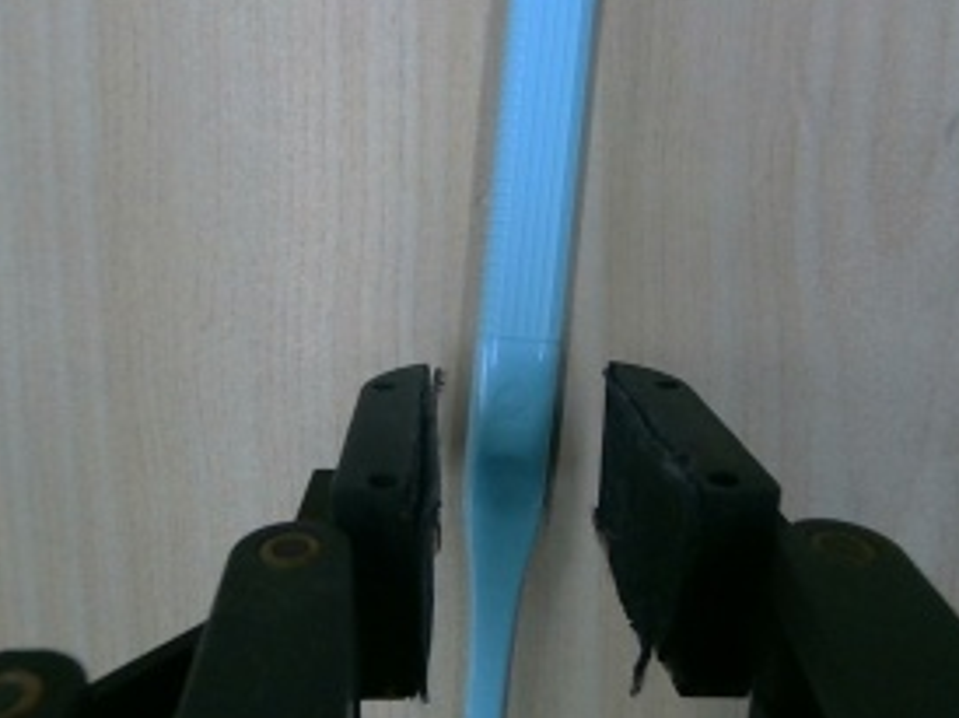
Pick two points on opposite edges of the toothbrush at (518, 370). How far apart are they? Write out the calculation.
Actual size ≈ 1.3 cm
Edges: (473, 366), (556, 374)
Size in pixels = √((556 − 473)² + (374 − 366)²) = 83 px
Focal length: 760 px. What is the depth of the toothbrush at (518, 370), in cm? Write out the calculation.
Distance from the camera = focal length × actual size ÷ size in pixels = 760 × 1.3 ÷ 83 = 11.9 cm
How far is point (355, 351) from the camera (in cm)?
12.3
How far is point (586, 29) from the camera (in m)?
0.11
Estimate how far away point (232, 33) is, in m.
0.12
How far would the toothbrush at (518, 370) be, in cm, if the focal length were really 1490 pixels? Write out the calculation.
Distance from the camera = focal length × actual size ÷ size in pixels = 1490 × 1.3 ÷ 83 = 23.3 cm
